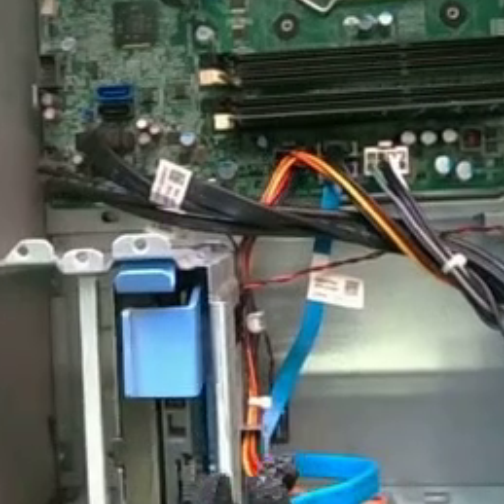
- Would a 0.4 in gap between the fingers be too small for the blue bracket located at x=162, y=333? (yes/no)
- yes
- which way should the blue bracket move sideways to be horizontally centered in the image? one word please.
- right
